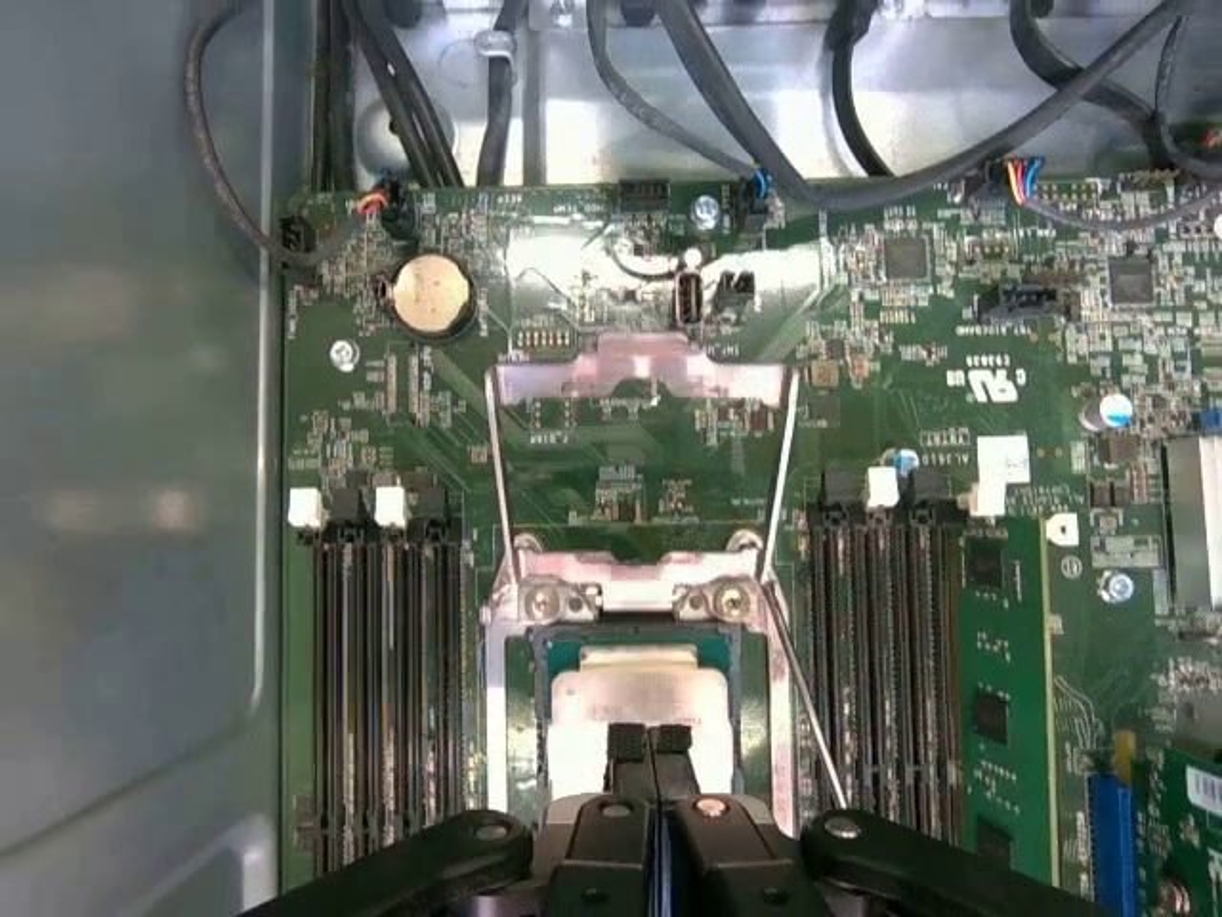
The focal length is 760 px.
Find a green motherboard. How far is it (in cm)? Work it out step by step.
Position in the image: (608, 425)
Edges: (285, 534), (1189, 552)
Span in the image = √((1189 − 285)² + (552 − 534)²) = 904 px
Actual span ≈ 22.5 cm
Distance from the camera = focal length × actual span / span in the image = 760 × 22.5 / 904 = 18.9 cm
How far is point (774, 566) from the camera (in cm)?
19.0
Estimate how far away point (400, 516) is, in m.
0.18
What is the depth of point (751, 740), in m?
0.19
